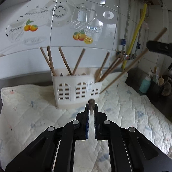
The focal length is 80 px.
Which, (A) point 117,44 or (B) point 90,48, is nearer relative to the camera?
(B) point 90,48

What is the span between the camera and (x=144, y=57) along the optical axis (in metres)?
0.507

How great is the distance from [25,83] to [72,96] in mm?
239

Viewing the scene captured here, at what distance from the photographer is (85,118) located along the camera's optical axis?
0.088 metres

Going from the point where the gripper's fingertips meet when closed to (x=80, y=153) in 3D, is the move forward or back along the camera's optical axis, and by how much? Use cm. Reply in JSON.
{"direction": "forward", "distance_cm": 3.9}

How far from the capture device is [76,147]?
18.6 cm

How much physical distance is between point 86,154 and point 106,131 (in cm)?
17.6

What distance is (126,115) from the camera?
1.000 ft

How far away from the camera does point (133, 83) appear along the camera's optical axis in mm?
591

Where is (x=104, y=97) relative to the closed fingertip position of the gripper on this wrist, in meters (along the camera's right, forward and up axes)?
(0.084, 0.272, -0.025)

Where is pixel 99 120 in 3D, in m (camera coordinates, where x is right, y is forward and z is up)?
(0.014, 0.083, -0.038)

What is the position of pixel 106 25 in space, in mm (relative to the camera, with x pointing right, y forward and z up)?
(100, 328, 312)

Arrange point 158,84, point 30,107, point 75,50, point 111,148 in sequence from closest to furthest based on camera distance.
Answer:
point 111,148, point 30,107, point 75,50, point 158,84

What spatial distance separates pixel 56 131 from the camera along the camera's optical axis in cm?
6.9

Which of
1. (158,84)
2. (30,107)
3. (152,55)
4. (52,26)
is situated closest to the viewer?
(52,26)

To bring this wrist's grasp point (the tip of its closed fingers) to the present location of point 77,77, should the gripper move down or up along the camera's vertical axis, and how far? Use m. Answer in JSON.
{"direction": "up", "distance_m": 0.061}

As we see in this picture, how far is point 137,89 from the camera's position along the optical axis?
0.518 m

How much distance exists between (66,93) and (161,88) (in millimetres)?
578

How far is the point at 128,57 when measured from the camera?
39.6cm

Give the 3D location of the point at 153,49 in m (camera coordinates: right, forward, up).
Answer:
(0.114, 0.093, 0.064)

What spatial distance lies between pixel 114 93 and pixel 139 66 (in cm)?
38.0

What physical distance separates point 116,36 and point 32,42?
0.432 meters

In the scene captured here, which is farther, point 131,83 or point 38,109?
point 131,83

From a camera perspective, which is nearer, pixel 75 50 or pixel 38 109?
pixel 38 109

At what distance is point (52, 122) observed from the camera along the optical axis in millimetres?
250

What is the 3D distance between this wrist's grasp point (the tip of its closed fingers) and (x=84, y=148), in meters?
0.156

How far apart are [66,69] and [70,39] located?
0.141m
